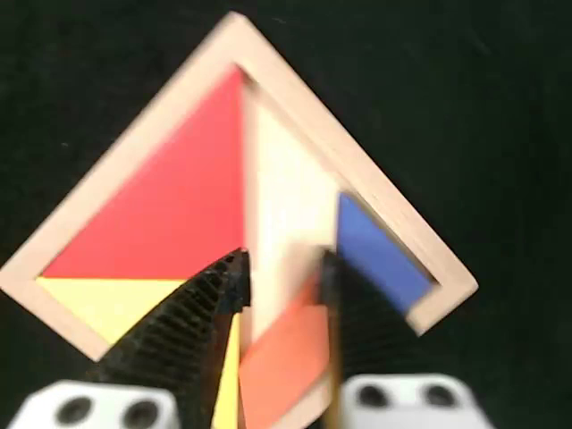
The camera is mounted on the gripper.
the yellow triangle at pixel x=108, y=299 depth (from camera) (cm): 14.8
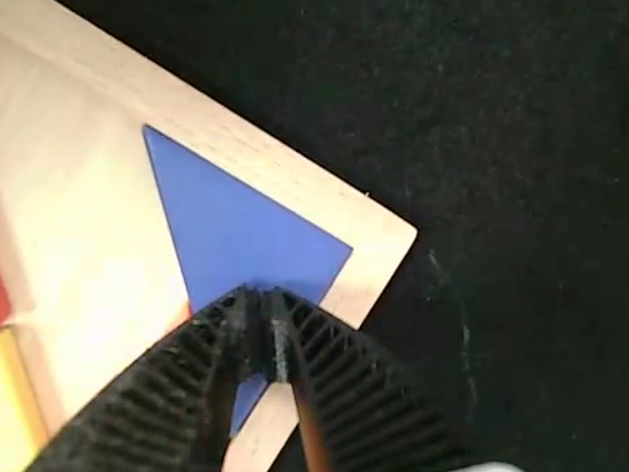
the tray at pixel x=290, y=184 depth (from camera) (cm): 12.9
